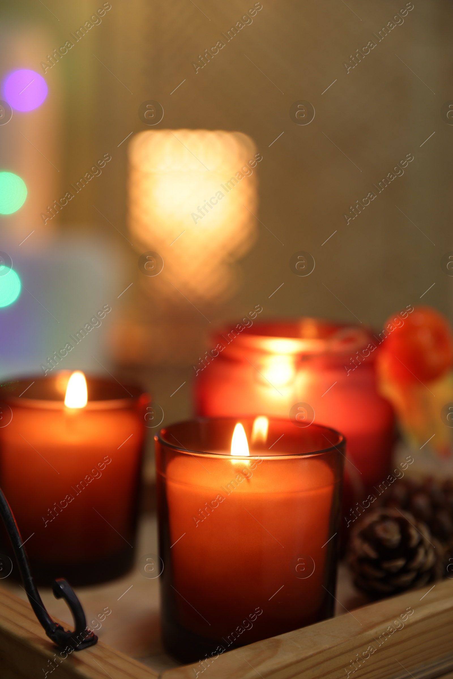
When the burning candle seen at (244, 529) and pixel (117, 509) are compared by distance to the camera, the closer is the burning candle seen at (244, 529).
A straight line from the burning candle seen at (244, 529) to the amber glass jar seen at (304, 385) would be 4.9 in long.
The distance between the lens and the amber glass jar seen at (304, 385) is 18.8 in.
The distance from the camera to pixel (80, 497) is 17.1 in.
The camera's distance to the pine cone seen at (392, 552) comes out to 16.4 in.
From the viewpoint of this photo, pixel (53, 440) is 17.2 in away.
The distance from the pine cone seen at (392, 552) to pixel (53, 440) is 6.0 in.
The camera is separated from pixel (123, 482) by 17.4 in.
